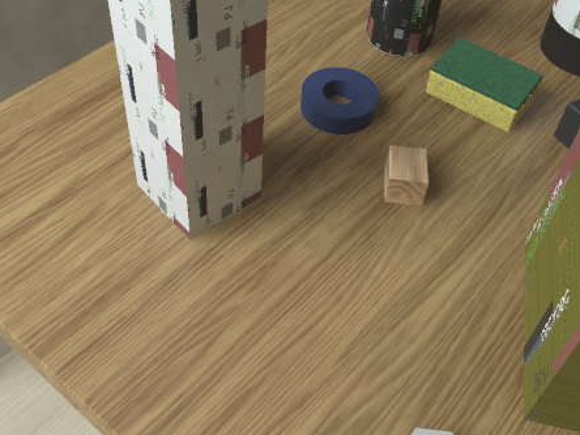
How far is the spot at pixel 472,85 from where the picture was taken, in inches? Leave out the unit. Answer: 24.9
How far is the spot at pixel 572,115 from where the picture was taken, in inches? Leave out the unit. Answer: 24.2
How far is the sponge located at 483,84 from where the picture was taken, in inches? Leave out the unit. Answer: 25.0
